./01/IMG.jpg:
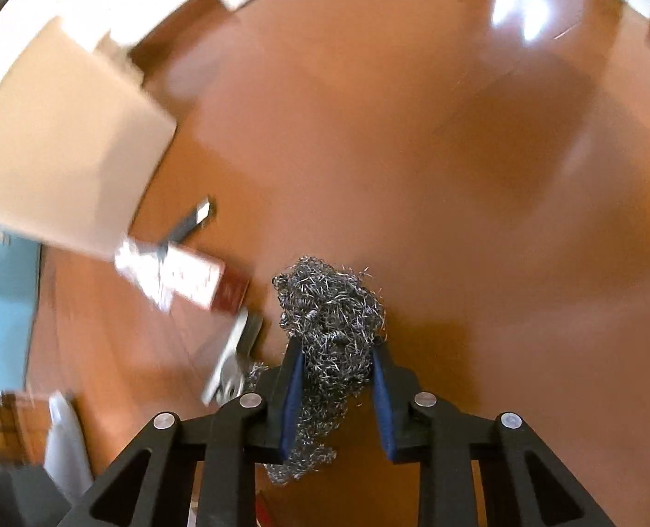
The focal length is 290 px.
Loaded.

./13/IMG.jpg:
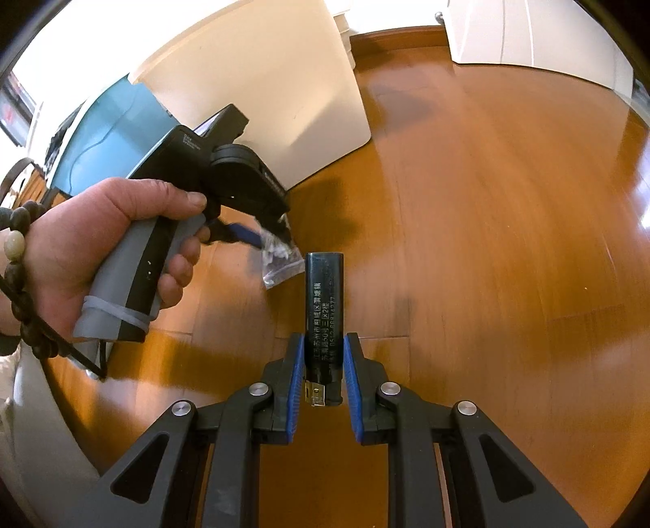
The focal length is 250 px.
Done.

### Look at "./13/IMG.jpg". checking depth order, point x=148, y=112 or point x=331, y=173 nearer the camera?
point x=331, y=173

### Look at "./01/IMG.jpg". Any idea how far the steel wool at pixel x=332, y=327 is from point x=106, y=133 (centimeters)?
31.4cm

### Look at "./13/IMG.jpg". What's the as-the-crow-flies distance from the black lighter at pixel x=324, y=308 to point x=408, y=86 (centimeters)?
51.9cm

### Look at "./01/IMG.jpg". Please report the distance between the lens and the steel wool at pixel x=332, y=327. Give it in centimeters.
11.0cm

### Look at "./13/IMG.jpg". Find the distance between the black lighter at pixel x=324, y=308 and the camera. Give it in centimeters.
12.4cm

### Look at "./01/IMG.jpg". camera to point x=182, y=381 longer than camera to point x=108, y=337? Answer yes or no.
no

